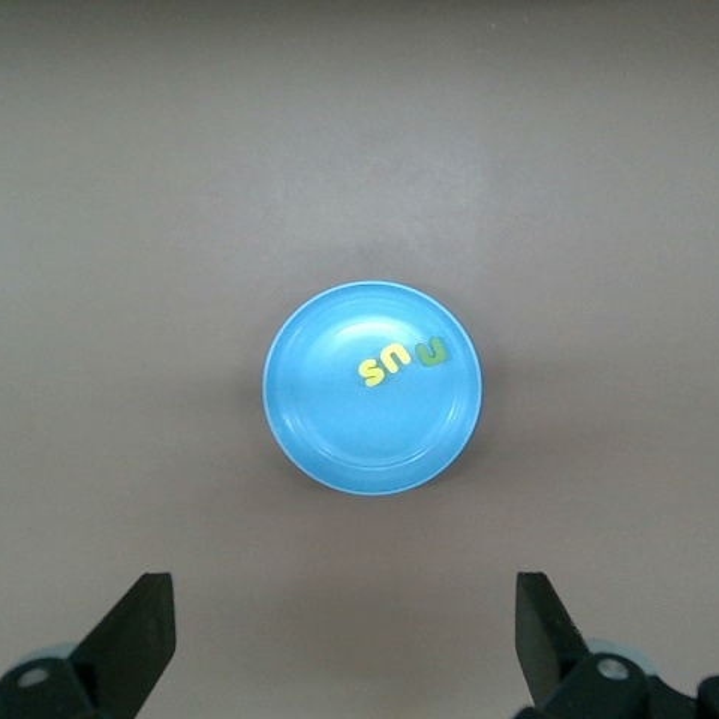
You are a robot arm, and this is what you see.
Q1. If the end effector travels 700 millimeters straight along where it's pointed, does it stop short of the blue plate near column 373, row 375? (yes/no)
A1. no

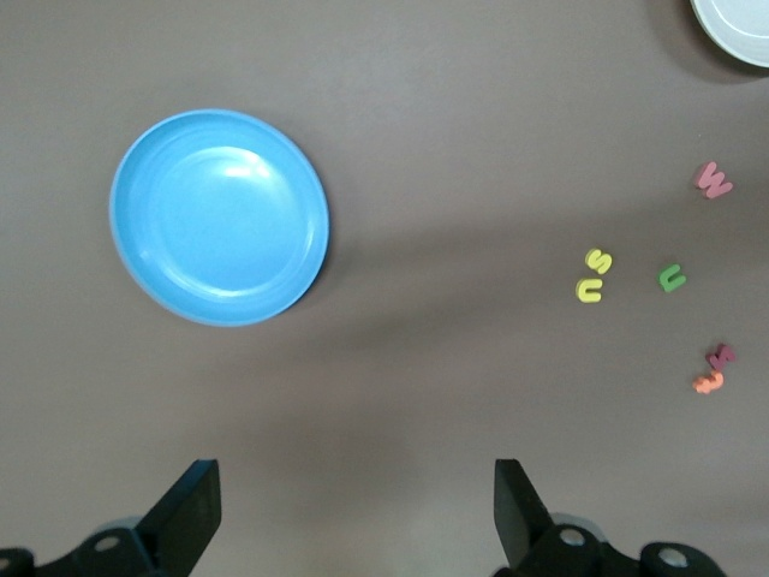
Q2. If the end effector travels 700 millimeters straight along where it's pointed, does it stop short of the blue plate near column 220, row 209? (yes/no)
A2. no

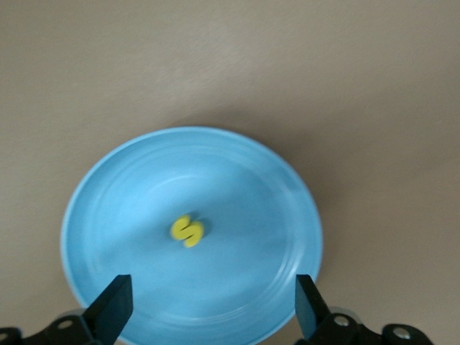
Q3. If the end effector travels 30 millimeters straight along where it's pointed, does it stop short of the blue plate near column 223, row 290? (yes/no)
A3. yes

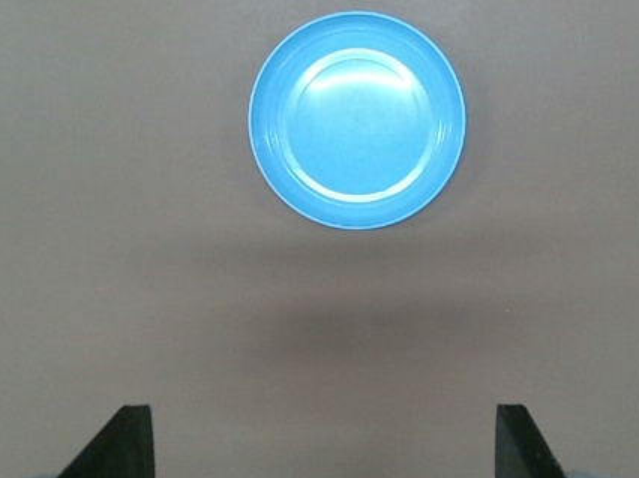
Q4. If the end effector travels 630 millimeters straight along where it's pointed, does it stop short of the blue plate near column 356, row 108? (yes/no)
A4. no

